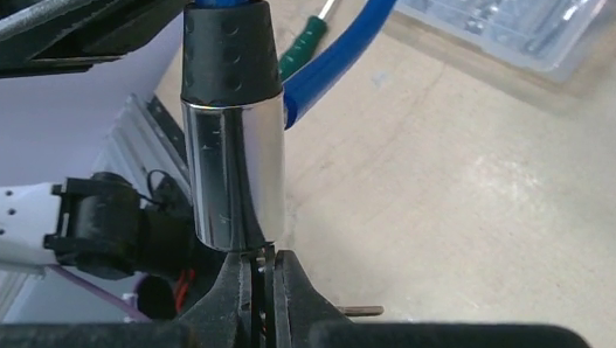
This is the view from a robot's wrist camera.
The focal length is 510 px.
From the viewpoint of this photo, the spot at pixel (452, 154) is 14.8 inches away.
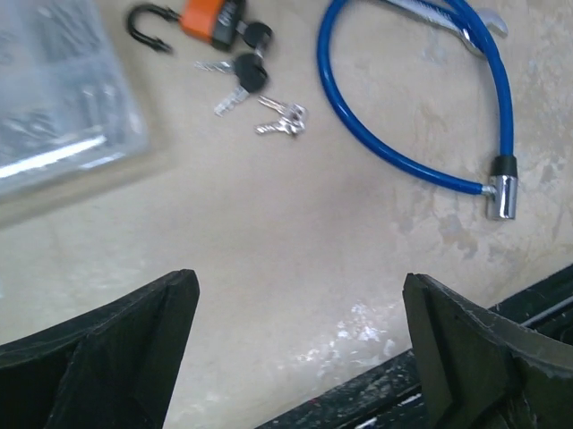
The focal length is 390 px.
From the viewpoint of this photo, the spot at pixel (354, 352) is 12.9 inches away.
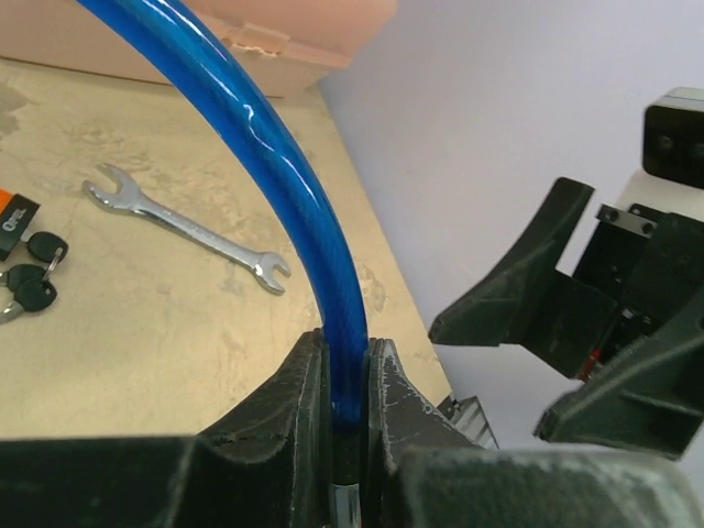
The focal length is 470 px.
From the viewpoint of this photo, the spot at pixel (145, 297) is 15.9 inches away.
